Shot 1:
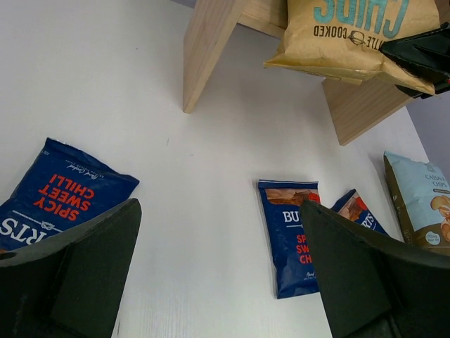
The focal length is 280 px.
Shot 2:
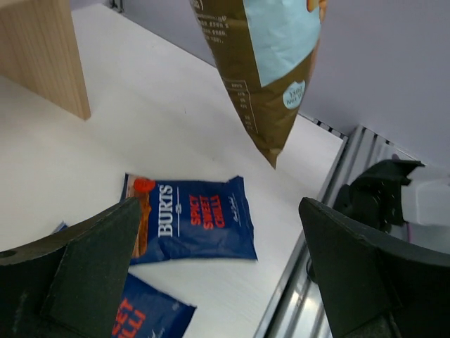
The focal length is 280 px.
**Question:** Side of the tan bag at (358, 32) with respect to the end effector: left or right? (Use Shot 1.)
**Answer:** right

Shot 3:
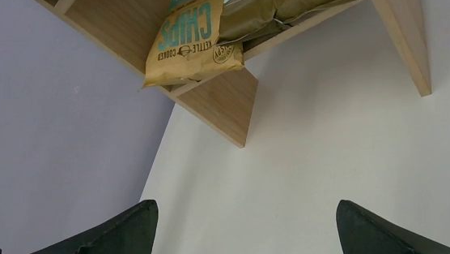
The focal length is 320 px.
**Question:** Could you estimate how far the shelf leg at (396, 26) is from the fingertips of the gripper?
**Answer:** 0.356 meters

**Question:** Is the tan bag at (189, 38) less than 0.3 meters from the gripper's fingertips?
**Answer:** no

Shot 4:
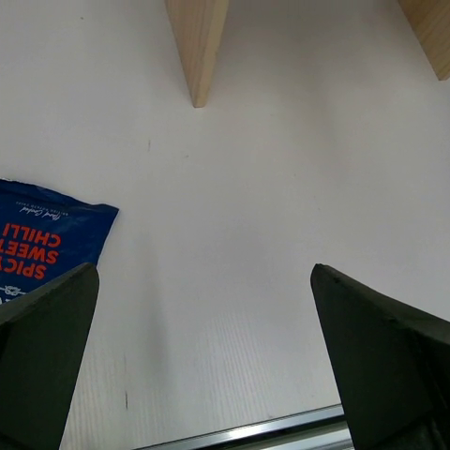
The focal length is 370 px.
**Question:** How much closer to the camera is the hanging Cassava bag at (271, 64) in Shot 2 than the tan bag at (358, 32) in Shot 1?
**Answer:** 0.103 meters

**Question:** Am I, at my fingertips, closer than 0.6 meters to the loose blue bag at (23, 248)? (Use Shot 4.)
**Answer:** yes

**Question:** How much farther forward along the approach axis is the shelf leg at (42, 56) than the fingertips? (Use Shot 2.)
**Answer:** 0.301 meters

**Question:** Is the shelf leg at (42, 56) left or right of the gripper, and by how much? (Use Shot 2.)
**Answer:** left 0.268 meters

